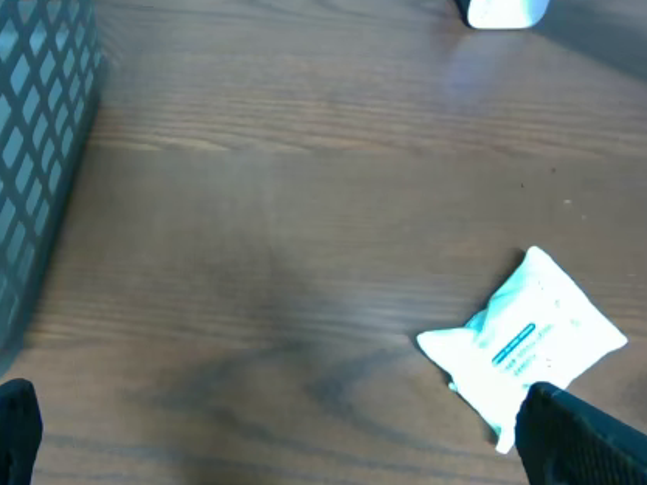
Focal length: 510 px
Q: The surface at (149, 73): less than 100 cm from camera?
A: Yes
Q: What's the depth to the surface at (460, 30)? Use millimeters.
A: Roughly 575 mm.
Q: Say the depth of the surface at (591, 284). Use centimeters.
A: It's roughly 40.2 cm from the lens.
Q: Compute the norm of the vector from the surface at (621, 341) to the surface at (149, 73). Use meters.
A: Looks like 0.466 m.
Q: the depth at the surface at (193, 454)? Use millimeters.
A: That's 303 mm.
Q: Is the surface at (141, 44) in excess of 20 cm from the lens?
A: Yes
